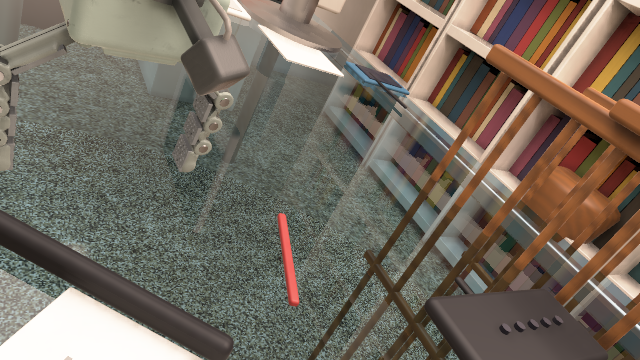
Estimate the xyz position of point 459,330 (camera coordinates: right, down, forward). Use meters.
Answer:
(0.150, 0.162, 0.495)

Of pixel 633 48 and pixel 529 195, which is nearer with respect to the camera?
pixel 529 195

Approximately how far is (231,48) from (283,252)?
297 mm

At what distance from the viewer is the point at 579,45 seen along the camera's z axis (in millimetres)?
1792

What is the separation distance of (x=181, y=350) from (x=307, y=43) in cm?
106.9

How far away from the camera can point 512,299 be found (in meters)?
0.599

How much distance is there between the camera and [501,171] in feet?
6.905

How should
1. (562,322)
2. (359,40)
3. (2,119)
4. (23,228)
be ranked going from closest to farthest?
(2,119)
(23,228)
(562,322)
(359,40)

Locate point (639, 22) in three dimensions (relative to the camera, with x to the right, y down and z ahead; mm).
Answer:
(1220, -601, 1754)

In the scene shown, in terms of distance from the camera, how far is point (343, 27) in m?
3.533

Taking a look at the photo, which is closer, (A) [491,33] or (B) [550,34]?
(B) [550,34]

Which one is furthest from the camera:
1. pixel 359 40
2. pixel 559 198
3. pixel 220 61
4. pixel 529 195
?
pixel 359 40

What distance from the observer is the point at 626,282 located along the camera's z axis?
1648 millimetres

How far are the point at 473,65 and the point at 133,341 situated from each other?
2321 millimetres

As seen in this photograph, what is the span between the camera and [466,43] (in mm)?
2231

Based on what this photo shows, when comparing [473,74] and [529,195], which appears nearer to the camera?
[529,195]

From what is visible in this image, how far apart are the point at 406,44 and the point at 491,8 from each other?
22.53 inches

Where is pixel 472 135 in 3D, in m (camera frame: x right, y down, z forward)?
(0.768, -0.224, 2.312)

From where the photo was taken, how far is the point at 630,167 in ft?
5.673

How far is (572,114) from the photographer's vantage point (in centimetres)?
68.2

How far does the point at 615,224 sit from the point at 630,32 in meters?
0.743

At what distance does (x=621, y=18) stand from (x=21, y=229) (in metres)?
2.125

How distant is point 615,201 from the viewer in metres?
0.944
